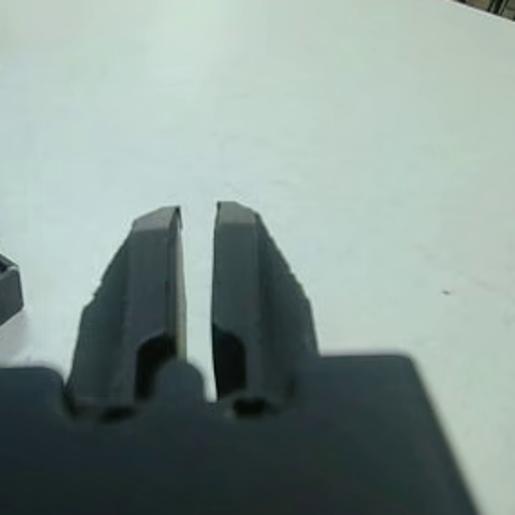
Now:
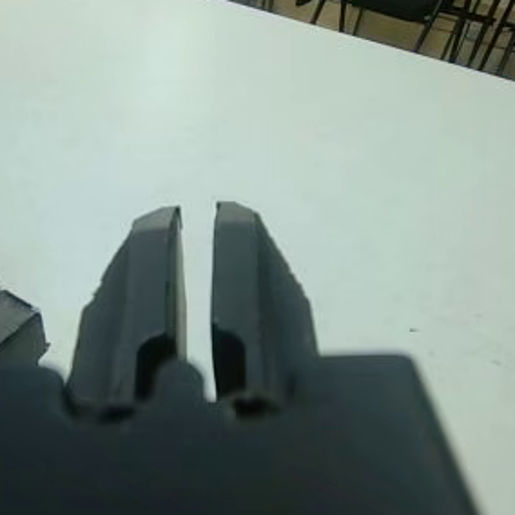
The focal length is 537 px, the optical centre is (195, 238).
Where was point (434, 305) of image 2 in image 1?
[471, 267]
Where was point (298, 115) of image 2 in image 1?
[330, 61]
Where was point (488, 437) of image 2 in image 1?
out of view
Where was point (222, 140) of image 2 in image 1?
[247, 82]
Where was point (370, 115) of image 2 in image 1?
[409, 66]
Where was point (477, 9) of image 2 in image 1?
out of view
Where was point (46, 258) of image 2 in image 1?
[49, 191]
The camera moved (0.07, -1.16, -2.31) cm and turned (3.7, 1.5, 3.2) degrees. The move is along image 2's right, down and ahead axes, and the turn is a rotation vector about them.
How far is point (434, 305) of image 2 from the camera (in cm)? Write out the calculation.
In image 1: (471, 267)
Lens distortion: small
Corrected for the turn = (471, 267) rotated by (-3.7, -1.5, -3.2) degrees = (457, 286)
Parallax in x = 457 − 434 = 23 px
Pixels from centre = 457 − 195 = 262 px
Depth = (focal length × move right − pixels from centre × move ahead) / parallax = (537 × 0.07 − 262 × (-2.31)) / 23 = (37.59 − (-605.22)) / 23 = 642.81 / 23 = 27.9 cm
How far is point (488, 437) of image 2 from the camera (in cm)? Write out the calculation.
In image 1: out of view, so can't triangulate
Depth by eye ≈ 21.8 cm
